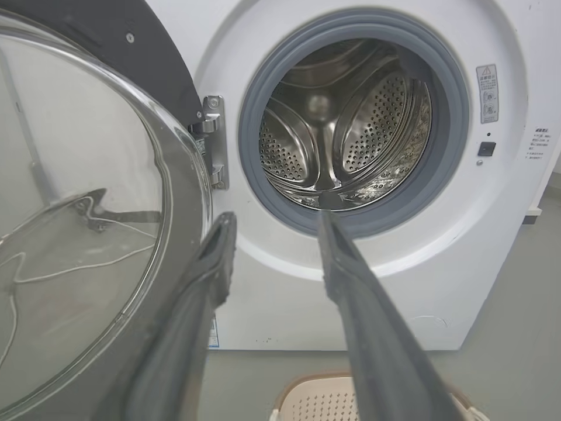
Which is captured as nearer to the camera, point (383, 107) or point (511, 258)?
point (383, 107)

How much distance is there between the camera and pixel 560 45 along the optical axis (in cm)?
33.7

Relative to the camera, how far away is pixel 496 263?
511 mm

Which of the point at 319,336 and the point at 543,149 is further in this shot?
the point at 319,336

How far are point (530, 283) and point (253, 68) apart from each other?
101.2 centimetres

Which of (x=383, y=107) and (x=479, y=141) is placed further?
(x=383, y=107)

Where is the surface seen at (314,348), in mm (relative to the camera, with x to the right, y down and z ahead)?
(73, 301, 631)

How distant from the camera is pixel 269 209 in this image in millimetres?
474

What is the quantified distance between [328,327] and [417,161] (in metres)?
0.368

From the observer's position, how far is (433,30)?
34.8cm

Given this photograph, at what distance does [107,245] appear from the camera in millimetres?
274

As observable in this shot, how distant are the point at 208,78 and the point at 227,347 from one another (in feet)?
1.753

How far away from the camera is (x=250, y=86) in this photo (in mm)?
383

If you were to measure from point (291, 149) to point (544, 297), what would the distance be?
33.16 inches

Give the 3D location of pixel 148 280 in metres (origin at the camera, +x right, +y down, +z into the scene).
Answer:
(-0.145, 0.077, 0.316)

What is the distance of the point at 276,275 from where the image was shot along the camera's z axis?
0.521 m

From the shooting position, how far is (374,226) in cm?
49.5
